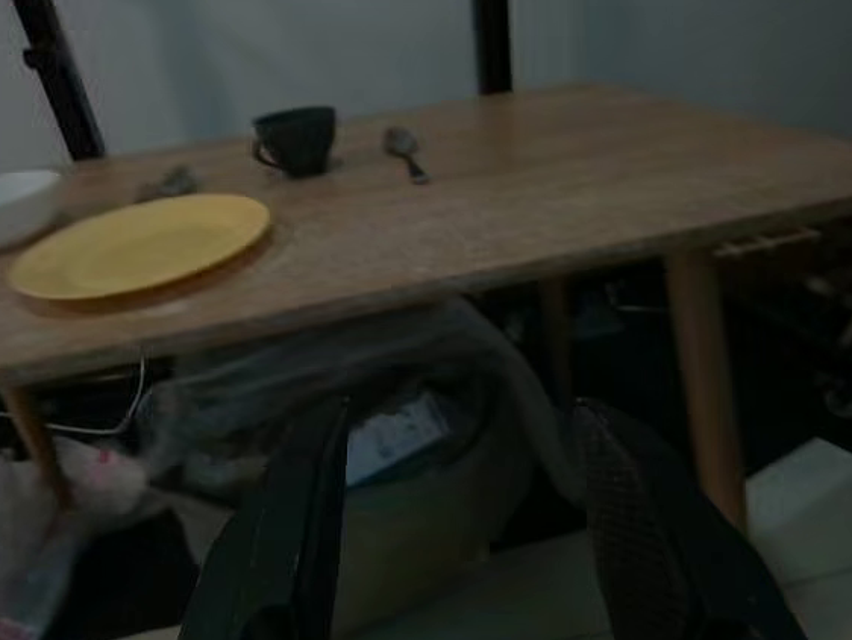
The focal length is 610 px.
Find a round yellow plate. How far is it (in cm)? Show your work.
Position in the image: (155, 243)
Edge pixels: (10, 279), (269, 214)
Span in pixels = √((269 - 10)² + (279 - 214)²) = 267 px
Actual span ≈ 21.7 cm
Distance = focal length · actual span / span in pixels = 610 · 21.7 / 267 = 49.6 cm
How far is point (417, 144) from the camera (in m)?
0.780
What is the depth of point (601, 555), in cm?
9.5
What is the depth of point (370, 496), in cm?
72.9
